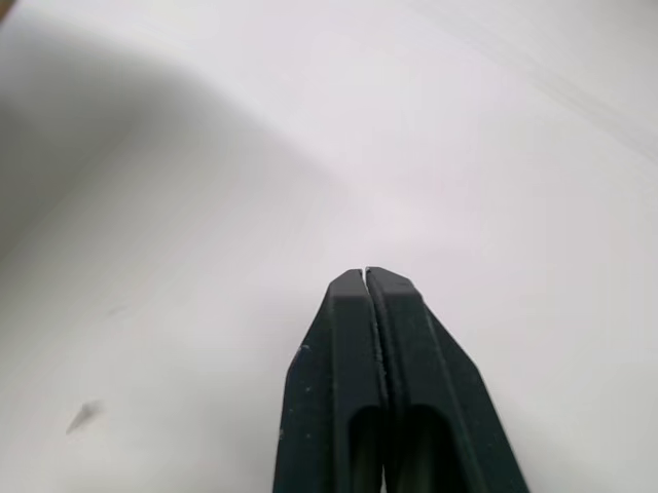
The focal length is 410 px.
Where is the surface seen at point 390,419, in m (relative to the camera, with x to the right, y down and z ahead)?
(0.010, 0.026, 0.060)

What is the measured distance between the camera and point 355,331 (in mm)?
68

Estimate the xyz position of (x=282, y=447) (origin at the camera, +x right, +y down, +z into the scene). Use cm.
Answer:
(-0.6, 2.7, 5.5)

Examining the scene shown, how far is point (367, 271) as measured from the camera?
0.09 metres

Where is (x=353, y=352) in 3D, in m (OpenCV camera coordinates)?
(0.005, 0.017, 0.064)

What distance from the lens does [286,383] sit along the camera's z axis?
0.06 meters

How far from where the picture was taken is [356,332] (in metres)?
0.07

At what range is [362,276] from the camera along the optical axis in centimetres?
8.8

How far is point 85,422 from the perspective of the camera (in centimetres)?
9.6

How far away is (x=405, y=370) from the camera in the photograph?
0.06 meters

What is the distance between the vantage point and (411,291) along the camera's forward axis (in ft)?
0.25

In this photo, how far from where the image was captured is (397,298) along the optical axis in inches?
2.89
